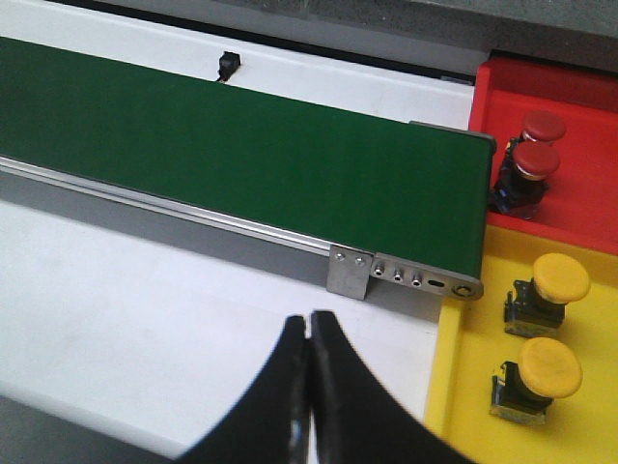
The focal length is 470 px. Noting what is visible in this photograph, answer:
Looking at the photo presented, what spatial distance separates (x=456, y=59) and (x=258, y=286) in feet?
1.22

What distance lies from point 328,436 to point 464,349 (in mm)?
336

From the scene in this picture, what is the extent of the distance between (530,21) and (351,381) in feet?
1.73

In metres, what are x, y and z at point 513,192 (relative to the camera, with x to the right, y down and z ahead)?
(0.184, -0.025, 0.425)

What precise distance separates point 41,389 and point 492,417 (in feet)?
1.09

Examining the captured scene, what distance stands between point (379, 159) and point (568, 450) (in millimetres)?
256

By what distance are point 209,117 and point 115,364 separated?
225 mm

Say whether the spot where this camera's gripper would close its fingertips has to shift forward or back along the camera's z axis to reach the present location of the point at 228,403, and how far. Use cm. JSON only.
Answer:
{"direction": "forward", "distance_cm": 23.6}

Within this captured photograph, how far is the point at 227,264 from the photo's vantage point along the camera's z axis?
42.6cm

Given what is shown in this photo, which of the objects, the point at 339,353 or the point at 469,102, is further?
the point at 469,102

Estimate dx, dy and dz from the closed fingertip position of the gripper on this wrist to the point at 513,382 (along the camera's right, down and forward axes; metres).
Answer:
(0.134, 0.075, 0.201)

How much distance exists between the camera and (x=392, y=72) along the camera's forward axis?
0.60m

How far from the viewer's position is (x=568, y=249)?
1.329ft

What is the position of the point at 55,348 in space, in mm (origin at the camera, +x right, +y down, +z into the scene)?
(-198, 101, 379)

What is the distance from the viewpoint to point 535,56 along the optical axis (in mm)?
524

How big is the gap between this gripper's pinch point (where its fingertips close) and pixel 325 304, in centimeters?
28.9

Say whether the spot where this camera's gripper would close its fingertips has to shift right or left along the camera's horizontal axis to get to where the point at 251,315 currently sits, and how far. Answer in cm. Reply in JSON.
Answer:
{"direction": "left", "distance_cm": 4.8}

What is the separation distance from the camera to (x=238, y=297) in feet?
1.33

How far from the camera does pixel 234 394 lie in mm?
357

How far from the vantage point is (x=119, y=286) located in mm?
412

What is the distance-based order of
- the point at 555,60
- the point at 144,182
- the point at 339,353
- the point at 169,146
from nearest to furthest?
the point at 339,353 < the point at 144,182 < the point at 169,146 < the point at 555,60

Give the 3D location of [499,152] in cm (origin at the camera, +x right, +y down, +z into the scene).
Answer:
(20.6, -7.3, 51.0)

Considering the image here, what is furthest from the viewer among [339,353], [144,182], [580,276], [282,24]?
[282,24]

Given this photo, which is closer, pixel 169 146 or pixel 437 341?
pixel 437 341

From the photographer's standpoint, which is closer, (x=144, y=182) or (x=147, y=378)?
(x=147, y=378)

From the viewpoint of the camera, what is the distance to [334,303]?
0.40m

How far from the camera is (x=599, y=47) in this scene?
0.49 meters
